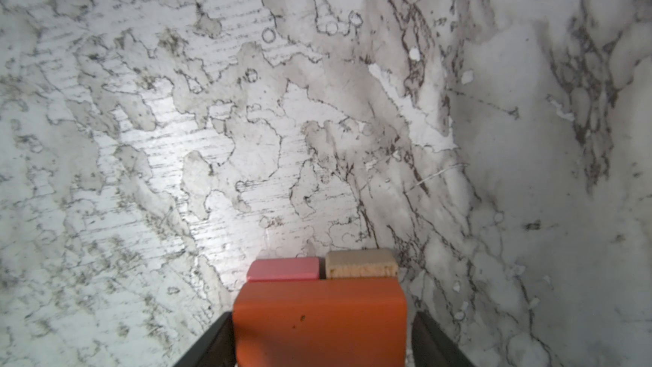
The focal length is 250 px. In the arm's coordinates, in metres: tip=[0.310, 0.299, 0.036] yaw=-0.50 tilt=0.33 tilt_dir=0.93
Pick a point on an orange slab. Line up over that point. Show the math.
Orange slab: at (319, 330)
Going straight down, the gripper lands at: (323, 327)
Error right in the picture ~ -0.002 m
Error up in the picture ~ 0.004 m
Picture right, in the arm's axes = (cos(yaw), sin(yaw)) = (cos(-0.50), sin(-0.50)) = (0.878, -0.479)
Picture up, in the arm's axes = (-sin(yaw), cos(yaw)) = (0.479, 0.878)
Move = error right * picture right + error up * picture up = -0.002 * (0.878, -0.479) + 0.004 * (0.479, 0.878) = (0.000, 0.004) m
Target = tip + move = (0.310, 0.299) + (0.000, 0.004) = (0.310, 0.303) m
Length of the move = sqrt(0.000**2 + 0.004**2) = 0.004 m
Lined up already (within 0.02 m)? 0.004 < 0.02, so yes
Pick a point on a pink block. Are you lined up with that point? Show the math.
Pink block: at (282, 270)
Going straight down, the gripper lands at: (323, 327)
Error right in the picture ~ -0.016 m
Error up in the picture ~ 0.015 m
Picture right, in the arm's axes = (cos(yaw), sin(yaw)) = (cos(-0.50), sin(-0.50)) = (0.878, -0.479)
Picture up, in the arm's axes = (-sin(yaw), cos(yaw)) = (0.479, 0.878)
Move = error right * picture right + error up * picture up = -0.016 * (0.878, -0.479) + 0.015 * (0.479, 0.878) = (-0.007, 0.021) m
Target = tip + move = (0.310, 0.299) + (-0.007, 0.021) = (0.303, 0.320) m
Length of the move = sqrt((-0.007)**2 + 0.021**2) = 0.022 m
Lined up (within 0.02 m)? 0.022 >= 0.02, so no
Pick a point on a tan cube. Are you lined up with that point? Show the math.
Tan cube: at (360, 264)
Going straight down, the gripper lands at: (323, 327)
Error right in the picture ~ 0.015 m
Error up in the picture ~ 0.019 m
Picture right, in the arm's axes = (cos(yaw), sin(yaw)) = (cos(-0.50), sin(-0.50)) = (0.878, -0.479)
Picture up, in the arm's axes = (-sin(yaw), cos(yaw)) = (0.479, 0.878)
Move = error right * picture right + error up * picture up = 0.015 * (0.878, -0.479) + 0.019 * (0.479, 0.878) = (0.022, 0.009) m
Target = tip + move = (0.310, 0.299) + (0.022, 0.009) = (0.332, 0.308) m
Length of the move = sqrt(0.022**2 + 0.009**2) = 0.024 m
Lined up (within 0.02 m)? 0.024 >= 0.02, so no
